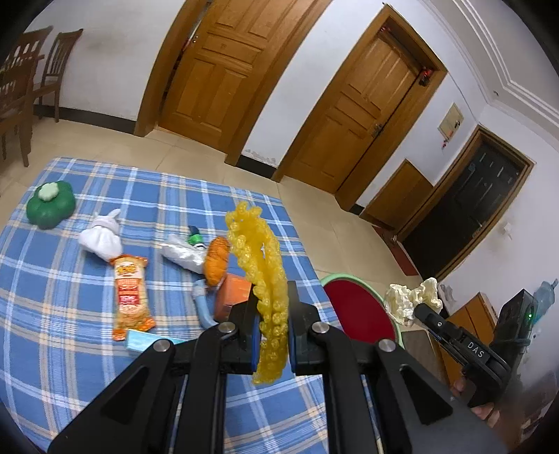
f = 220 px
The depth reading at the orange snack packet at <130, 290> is 189 mm.
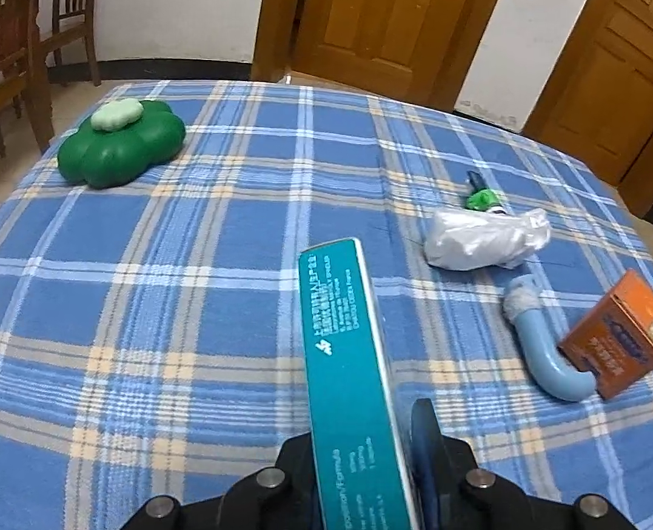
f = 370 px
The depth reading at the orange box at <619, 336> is 135 mm.
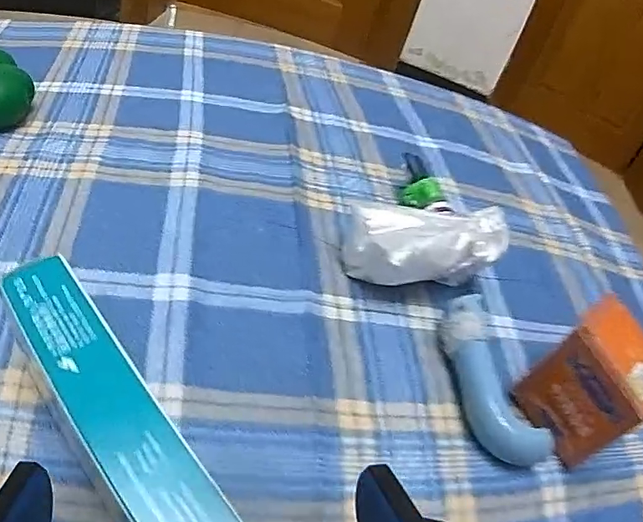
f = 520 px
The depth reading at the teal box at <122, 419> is 106 mm.
